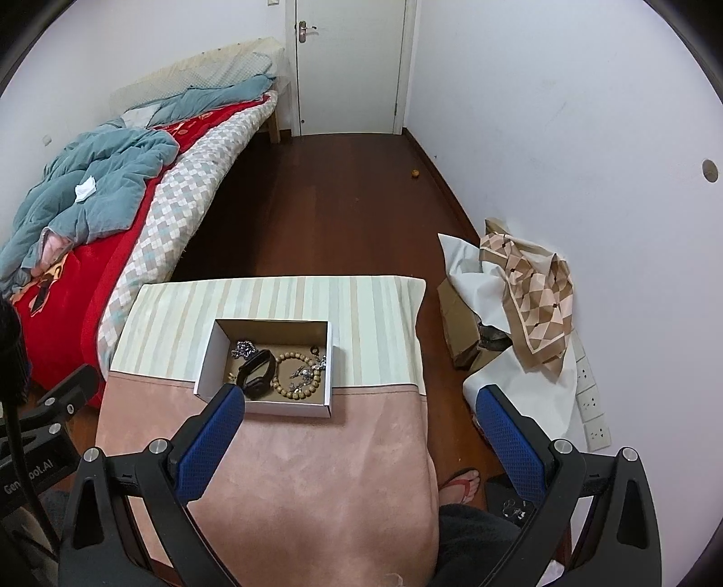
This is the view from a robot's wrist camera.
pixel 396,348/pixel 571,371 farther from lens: pixel 571,371
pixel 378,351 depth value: 43.8 cm
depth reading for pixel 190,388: 37.8 cm
